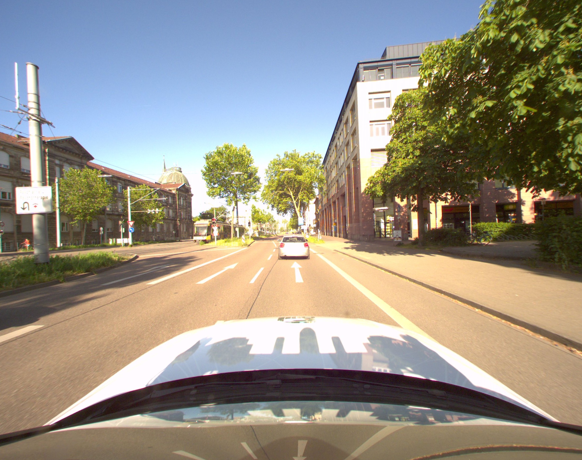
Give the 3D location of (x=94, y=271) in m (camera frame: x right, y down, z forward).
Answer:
(-7.61, 1.60, 8.96)

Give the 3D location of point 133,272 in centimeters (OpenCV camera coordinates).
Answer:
(-636, 169, 928)

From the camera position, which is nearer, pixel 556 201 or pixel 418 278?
pixel 418 278

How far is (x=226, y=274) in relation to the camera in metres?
8.37

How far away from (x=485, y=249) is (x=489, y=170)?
4.13 meters

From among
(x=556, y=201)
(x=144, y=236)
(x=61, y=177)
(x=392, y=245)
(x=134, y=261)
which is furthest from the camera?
(x=144, y=236)

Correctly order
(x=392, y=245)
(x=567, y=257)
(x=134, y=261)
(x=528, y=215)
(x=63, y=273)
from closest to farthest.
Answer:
(x=567, y=257) < (x=63, y=273) < (x=134, y=261) < (x=392, y=245) < (x=528, y=215)

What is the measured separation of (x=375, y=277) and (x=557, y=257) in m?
5.06

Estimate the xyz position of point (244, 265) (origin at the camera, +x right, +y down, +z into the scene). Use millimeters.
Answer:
(-2215, 1646, 10840)

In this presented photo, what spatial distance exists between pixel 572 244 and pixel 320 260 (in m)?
8.48

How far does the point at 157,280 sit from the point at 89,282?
216cm

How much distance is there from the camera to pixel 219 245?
83.3ft

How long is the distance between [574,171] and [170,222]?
3246 inches

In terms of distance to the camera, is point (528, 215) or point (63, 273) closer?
point (63, 273)

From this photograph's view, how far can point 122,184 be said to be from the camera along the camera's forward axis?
54868mm

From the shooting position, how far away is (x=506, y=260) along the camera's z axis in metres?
8.49

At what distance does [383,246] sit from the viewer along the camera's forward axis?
18.4 metres

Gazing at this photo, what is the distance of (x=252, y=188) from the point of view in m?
30.2

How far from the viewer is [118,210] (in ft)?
176

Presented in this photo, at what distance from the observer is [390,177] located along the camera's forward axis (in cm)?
1442

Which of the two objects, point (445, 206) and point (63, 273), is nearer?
point (63, 273)

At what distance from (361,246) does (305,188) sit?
35246 millimetres

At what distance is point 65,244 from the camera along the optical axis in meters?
36.3
